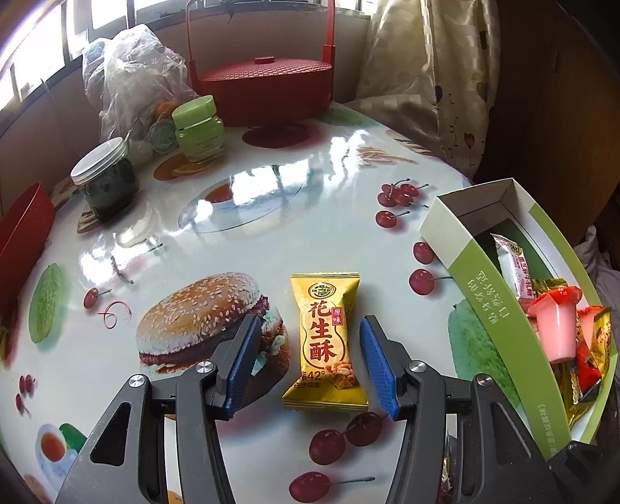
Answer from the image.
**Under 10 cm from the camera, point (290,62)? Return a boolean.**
false

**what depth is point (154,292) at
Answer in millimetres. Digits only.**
136

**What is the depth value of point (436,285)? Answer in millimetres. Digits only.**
143

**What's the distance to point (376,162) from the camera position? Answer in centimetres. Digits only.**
22.5

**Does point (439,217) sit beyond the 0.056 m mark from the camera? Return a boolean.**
true

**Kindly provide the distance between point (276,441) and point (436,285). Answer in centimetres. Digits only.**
13.5

